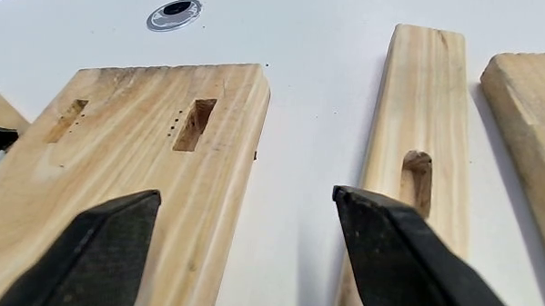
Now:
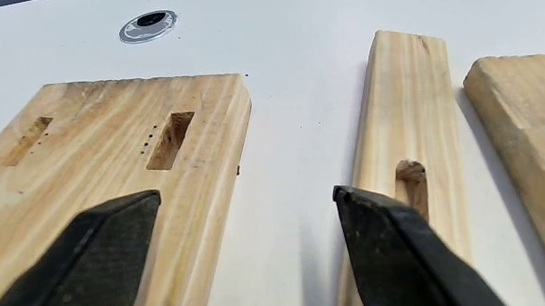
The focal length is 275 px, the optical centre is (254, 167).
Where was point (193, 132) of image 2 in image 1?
[215, 117]
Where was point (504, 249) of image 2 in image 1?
[503, 237]
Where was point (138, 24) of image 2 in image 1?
[165, 12]
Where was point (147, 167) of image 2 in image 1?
[173, 148]
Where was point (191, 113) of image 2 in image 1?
[214, 100]
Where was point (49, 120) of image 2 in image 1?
[85, 102]
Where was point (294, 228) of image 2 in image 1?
[304, 209]
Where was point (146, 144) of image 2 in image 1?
[172, 128]
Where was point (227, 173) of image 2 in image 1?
[245, 157]
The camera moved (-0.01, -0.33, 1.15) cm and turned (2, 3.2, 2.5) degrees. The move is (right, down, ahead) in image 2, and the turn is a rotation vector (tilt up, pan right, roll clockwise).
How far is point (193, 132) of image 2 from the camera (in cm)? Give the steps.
Match in image 1: (215, 117)
Lens distortion: small
With the camera's turn undone = (215, 117) rotated by (-2, -3.2, -2.5) degrees = (198, 129)
Shift in x = 198 - 193 = 5 px, too small to triangulate
Depth ≈ 14.5 cm
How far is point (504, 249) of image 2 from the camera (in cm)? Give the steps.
Match in image 1: (503, 237)
Lens distortion: small
With the camera's turn undone = (503, 237) rotated by (-2, -3.2, -2.5) degrees = (481, 234)
Shift in x = 481 - 504 = -23 px
Pixels from centre = 481 - 254 = 227 px
Depth = (focal length × move right - pixels from centre × move ahead) / shift = (275 × (-0.01) - 227 × 1.15) / (-23) = (-2.75 - 261.05) / (-23) = -263.8 / (-23) = 11.5 cm
